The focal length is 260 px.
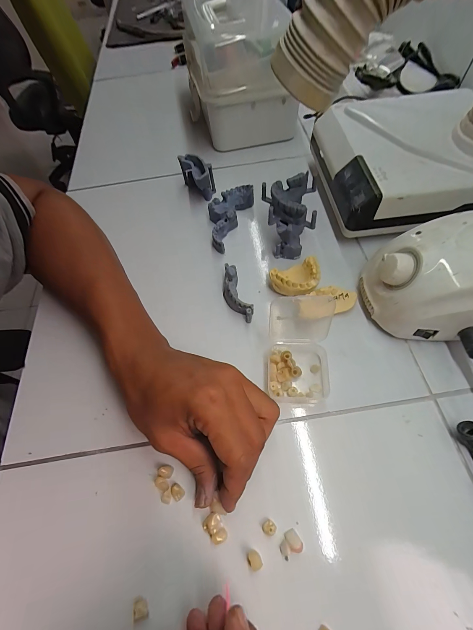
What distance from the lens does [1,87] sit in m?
1.234

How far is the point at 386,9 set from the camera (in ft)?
0.671

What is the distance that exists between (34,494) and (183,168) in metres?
0.419

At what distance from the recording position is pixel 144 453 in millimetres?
227

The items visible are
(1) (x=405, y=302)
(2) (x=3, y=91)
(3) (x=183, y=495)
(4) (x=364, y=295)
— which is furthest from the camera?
(2) (x=3, y=91)

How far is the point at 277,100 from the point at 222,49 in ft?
0.299

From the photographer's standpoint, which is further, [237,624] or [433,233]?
[433,233]

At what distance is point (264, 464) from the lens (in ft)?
0.710

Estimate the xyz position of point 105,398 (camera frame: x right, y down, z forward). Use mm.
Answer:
(-128, 86, 255)

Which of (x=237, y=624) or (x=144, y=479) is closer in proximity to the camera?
(x=237, y=624)

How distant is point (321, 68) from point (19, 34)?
1.425 meters

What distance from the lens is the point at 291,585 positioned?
6.64 inches

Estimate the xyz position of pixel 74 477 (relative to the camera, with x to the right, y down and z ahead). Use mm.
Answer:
(-142, 146, 221)

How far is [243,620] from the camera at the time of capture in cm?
12.1

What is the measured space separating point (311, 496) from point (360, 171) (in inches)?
13.32

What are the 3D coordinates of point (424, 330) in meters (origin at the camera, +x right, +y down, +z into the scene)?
(0.179, 0.018, 0.244)

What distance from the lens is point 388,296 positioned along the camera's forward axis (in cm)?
25.4

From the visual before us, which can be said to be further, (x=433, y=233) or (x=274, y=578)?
(x=433, y=233)

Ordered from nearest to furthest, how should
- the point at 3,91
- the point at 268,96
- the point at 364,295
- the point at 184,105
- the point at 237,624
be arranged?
the point at 237,624 → the point at 364,295 → the point at 268,96 → the point at 184,105 → the point at 3,91

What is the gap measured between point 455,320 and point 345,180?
0.646 feet

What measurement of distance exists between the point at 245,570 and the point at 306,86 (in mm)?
381

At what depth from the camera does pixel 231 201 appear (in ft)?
1.261

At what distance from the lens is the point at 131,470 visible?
22.1 centimetres
